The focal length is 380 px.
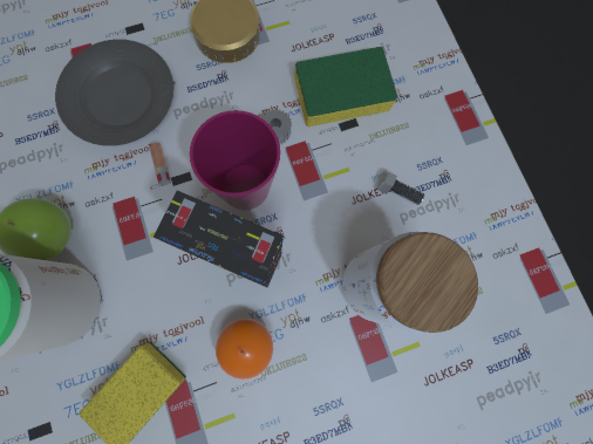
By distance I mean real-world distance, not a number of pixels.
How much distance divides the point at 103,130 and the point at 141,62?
0.099 m

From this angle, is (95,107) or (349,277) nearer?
(349,277)

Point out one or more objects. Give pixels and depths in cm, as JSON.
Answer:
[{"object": "plate", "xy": [114, 93], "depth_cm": 46.0}, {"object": "sponge", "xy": [345, 86], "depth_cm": 44.4}, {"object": "can", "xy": [225, 26], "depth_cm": 45.1}, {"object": "battery", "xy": [159, 164], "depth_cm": 43.6}]

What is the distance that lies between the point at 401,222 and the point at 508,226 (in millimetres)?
129

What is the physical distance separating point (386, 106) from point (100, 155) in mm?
353

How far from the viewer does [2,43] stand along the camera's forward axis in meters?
0.469

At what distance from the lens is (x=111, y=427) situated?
0.367 m

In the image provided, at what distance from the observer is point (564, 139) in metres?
1.527

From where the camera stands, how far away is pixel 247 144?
0.402 metres

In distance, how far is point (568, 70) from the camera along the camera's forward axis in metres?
1.587

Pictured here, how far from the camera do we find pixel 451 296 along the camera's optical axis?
0.285 metres

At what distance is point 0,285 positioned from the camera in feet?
0.906

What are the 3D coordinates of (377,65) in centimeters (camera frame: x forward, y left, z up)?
(45.2, -9.8, 18.9)

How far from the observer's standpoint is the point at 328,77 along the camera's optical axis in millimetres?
445

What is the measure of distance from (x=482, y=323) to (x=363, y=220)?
17.6 cm

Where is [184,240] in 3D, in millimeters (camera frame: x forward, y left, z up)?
(269, 81, -14)
